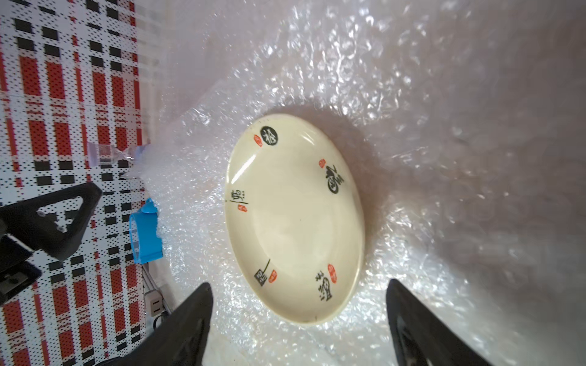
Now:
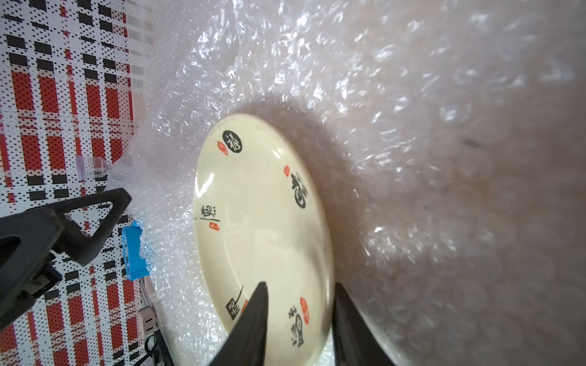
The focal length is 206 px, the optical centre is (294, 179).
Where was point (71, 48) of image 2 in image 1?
[78, 34]
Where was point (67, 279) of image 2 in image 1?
[72, 263]
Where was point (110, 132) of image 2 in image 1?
[115, 120]
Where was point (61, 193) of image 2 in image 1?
[67, 179]
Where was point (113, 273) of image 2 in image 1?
[117, 258]
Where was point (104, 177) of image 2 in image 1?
[110, 165]
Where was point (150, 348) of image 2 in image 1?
[157, 327]
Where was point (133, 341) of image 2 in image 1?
[135, 324]
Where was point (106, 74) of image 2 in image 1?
[112, 62]
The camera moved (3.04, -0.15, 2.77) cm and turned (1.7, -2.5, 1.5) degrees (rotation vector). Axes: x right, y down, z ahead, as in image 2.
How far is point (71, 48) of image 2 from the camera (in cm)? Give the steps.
Same point in image 1: (78, 34)
Lens distortion: small, but non-square pixels can throw off triangulation
Depth by eye: about 45.8 cm
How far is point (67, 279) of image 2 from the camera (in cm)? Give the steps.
Same point in image 1: (72, 263)
Lens distortion: small, but non-square pixels can throw off triangulation
Depth by eye: about 50.1 cm
